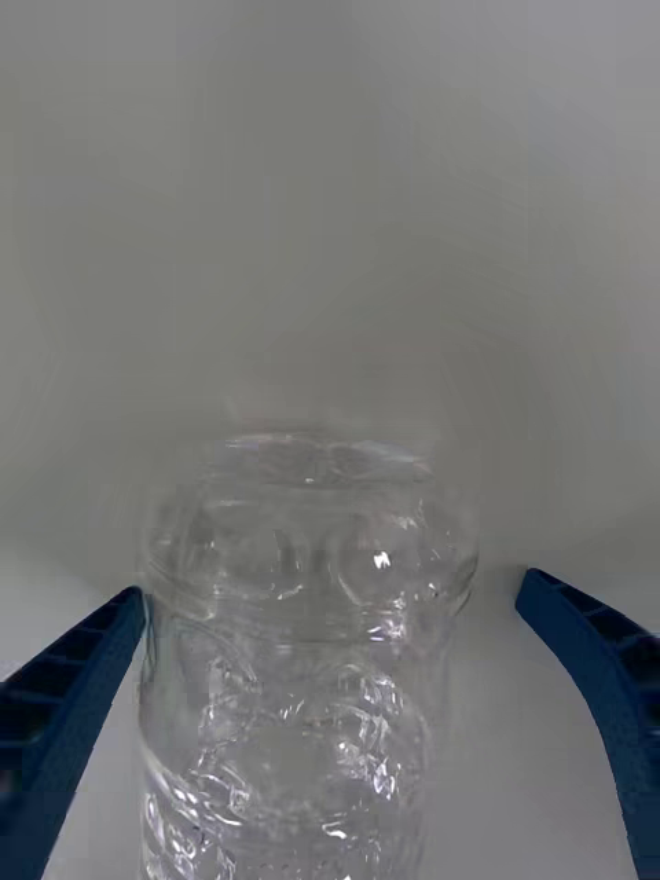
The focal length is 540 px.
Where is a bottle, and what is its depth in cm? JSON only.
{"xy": [299, 634], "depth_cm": 13.9}
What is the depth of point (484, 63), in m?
0.116
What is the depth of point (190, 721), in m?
0.145
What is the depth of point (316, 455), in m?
0.133
